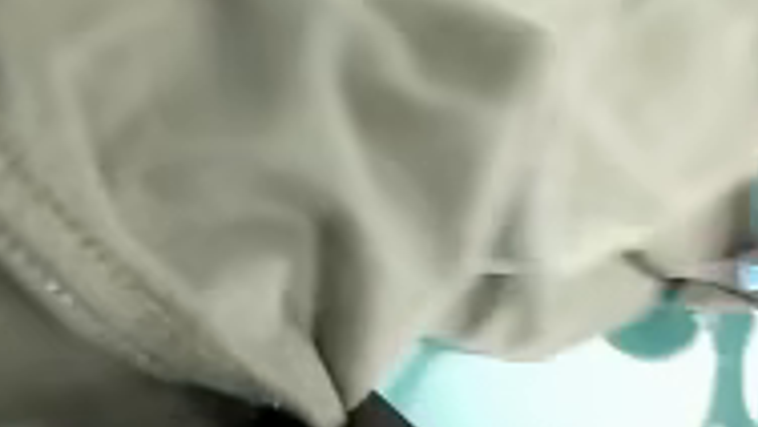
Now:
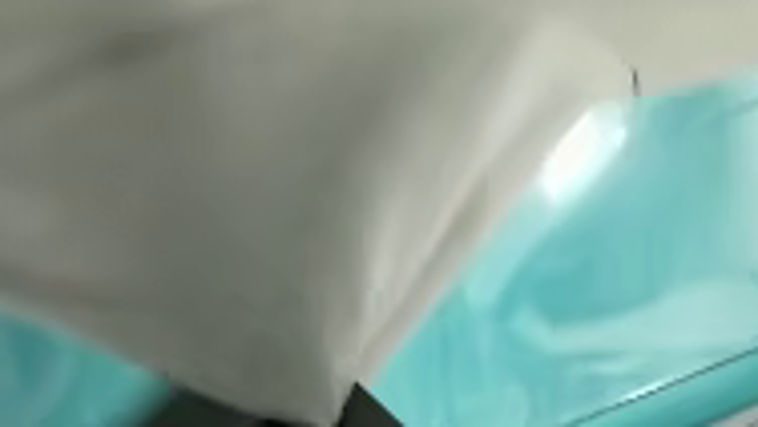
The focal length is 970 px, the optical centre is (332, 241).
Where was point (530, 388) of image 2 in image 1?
out of view
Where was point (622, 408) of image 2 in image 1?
out of view
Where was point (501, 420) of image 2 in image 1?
out of view
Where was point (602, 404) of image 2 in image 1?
out of view
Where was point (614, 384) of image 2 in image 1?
out of view
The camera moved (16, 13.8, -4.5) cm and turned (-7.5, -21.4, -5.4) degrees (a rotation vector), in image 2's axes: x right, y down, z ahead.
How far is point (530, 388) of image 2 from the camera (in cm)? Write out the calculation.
Match in image 1: out of view, so can't triangulate
Depth: about 42.7 cm
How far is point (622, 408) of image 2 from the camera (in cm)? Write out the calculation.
Match in image 1: out of view, so can't triangulate
Depth: about 45.6 cm
